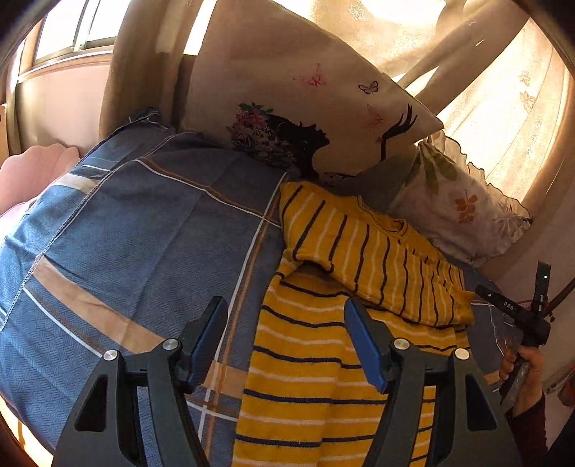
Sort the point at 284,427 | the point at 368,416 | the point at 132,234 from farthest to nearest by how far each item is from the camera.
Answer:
the point at 132,234
the point at 368,416
the point at 284,427

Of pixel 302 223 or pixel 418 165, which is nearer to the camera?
pixel 302 223

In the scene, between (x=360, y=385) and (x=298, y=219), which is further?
(x=298, y=219)

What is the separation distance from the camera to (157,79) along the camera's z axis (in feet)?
1.004

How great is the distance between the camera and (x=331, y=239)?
0.907ft

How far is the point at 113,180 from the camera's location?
0.217 metres

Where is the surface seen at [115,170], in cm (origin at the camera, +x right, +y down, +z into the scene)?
(-23.4, -9.8, 22.5)

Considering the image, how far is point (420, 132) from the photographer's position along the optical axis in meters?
0.259

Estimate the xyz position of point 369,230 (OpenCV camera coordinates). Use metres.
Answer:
(0.129, -0.017, 0.325)

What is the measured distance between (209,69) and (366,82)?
0.709ft

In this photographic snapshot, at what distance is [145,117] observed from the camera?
1.055 ft

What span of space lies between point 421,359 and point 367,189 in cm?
46.3

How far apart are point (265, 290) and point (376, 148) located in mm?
267

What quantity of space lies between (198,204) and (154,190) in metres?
0.064

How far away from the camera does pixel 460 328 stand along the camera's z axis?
0.287m

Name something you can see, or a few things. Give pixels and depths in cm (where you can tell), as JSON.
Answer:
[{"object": "pink chair", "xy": [32, 172]}, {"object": "bedspread", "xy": [144, 234], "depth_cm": 20.5}, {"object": "sweater", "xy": [341, 323]}]

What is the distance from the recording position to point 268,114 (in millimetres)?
274

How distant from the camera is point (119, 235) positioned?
0.190m
